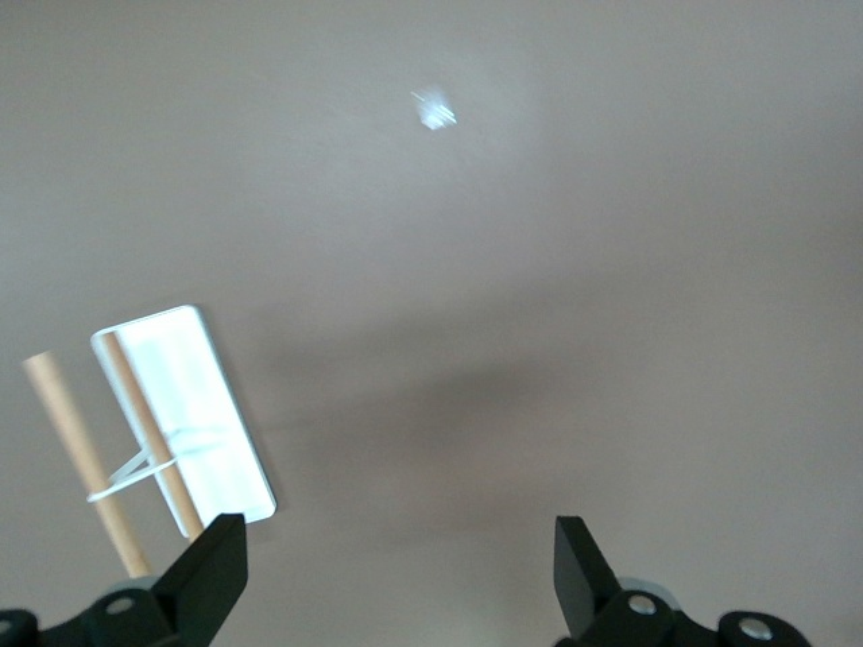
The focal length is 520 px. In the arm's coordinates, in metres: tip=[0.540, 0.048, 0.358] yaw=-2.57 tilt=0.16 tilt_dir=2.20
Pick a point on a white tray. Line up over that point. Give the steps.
White tray: at (186, 411)
Going straight down, the gripper lands at: (421, 301)
Gap right in the picture: about -0.246 m
Gap up in the picture: about -0.108 m
Picture right, in the arm's axes = (cos(yaw), sin(yaw)) = (cos(-2.57), sin(-2.57)) = (-0.841, -0.541)
Picture up, in the arm's axes = (-sin(yaw), cos(yaw)) = (0.541, -0.841)
Move = gap right * picture right + gap up * picture up = -0.246 * (-0.841, -0.541) + (-0.108) * (0.541, -0.841) = (0.148, 0.224) m
Target = tip + move = (0.540, 0.048) + (0.148, 0.224) = (0.688, 0.272) m
Distance to move = sqrt(0.148^2 + 0.224^2) = 0.268 m
Lined up to begin with (within 0.02 m)? 0.268 >= 0.02, so no
